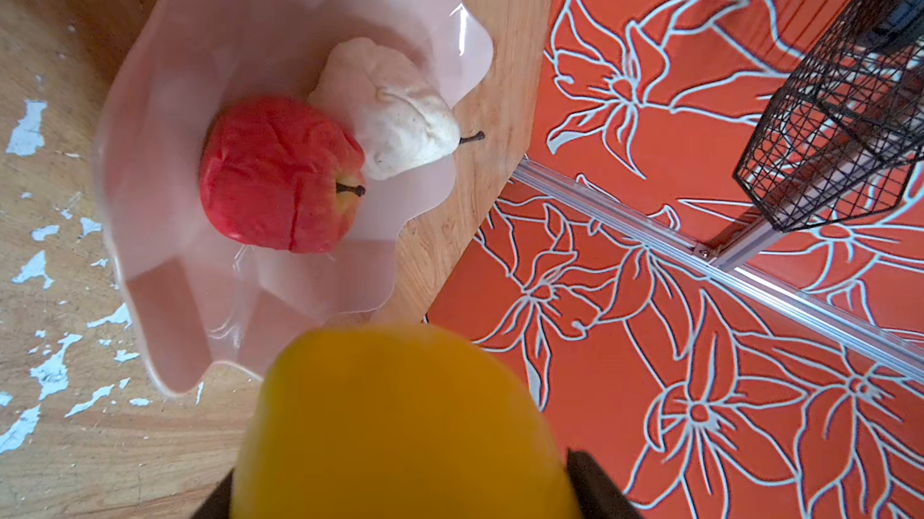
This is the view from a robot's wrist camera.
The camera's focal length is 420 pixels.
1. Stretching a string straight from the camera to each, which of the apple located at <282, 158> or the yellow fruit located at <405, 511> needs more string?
The apple.
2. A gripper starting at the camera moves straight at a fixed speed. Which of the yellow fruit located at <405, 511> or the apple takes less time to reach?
The yellow fruit.
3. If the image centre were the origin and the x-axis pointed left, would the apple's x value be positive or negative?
Positive.
